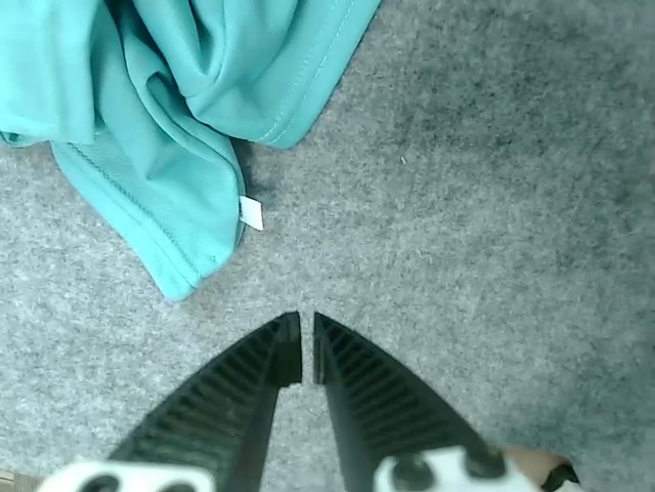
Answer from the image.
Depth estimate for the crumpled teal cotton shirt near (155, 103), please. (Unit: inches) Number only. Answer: 6.8
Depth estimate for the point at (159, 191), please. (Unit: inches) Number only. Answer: 8.0
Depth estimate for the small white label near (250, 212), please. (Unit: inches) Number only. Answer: 8.2
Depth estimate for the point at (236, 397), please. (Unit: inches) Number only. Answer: 3.8
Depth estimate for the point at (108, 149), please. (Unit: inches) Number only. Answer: 8.2
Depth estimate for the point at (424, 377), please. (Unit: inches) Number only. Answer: 9.5
